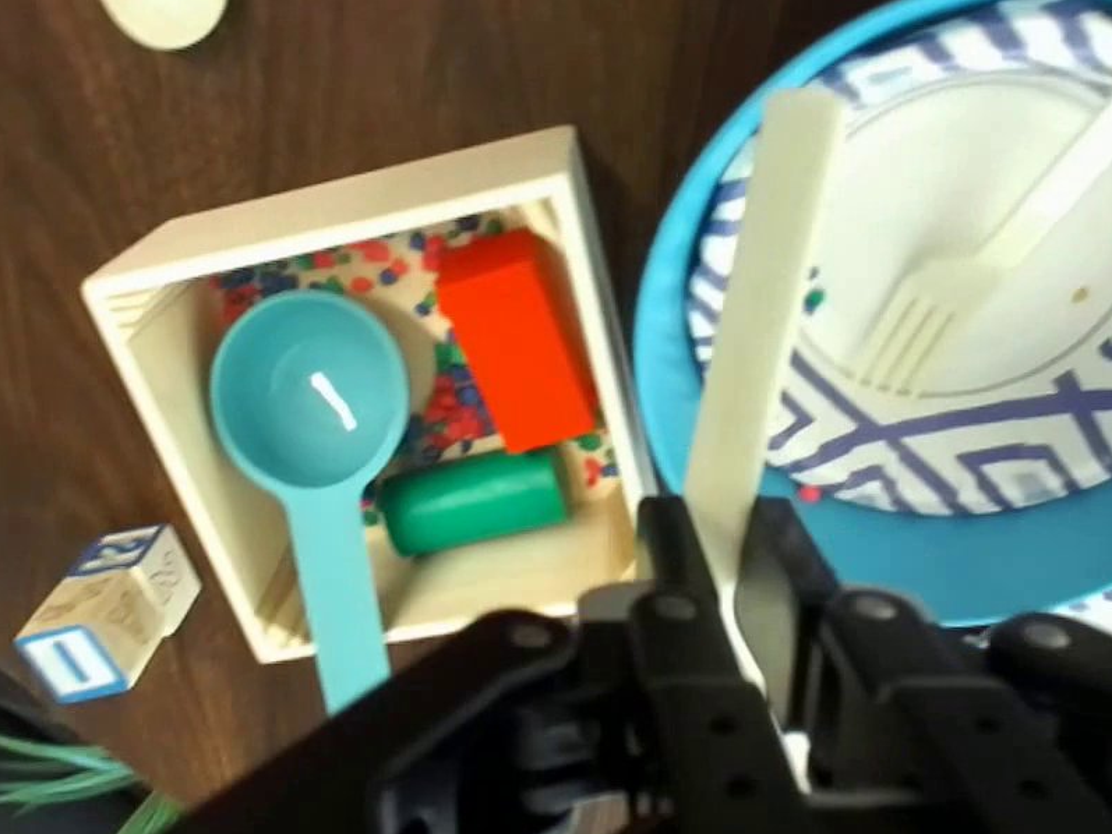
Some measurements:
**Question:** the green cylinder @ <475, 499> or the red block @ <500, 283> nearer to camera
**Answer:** The red block is closer.

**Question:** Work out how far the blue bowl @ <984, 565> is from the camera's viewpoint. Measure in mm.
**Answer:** Approximately 303 mm.

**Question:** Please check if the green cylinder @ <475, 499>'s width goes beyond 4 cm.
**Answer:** no

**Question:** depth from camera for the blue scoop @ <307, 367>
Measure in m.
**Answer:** The blue scoop @ <307, 367> sits about 0.317 m away.

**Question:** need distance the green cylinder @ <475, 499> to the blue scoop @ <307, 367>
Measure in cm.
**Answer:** I'd say 6.8 cm.

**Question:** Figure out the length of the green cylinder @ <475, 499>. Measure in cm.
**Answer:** I'd say 6.0 cm.

